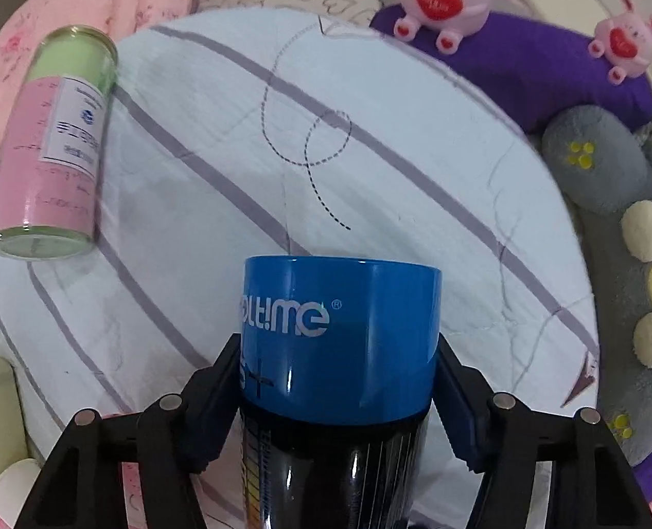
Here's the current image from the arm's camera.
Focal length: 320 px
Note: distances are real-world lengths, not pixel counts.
how far between the spot at x=577, y=135 and the spot at x=516, y=458
53.1 centimetres

which is deeper the spot at x=279, y=201 or the spot at x=564, y=476
The spot at x=279, y=201

The spot at x=262, y=467 — depth?
7.8 centimetres

which one is more distant the spot at x=577, y=135 or the spot at x=536, y=134
The spot at x=536, y=134

distance from camera to the spot at x=263, y=502?
7.7 centimetres

In three-dimensional space, how far apart are the spot at x=536, y=134 and the spot at x=262, y=467?
63.1 centimetres

Would you say the spot at x=516, y=458 lies more than 9 centimetres from where the camera is? (Y/N)
N

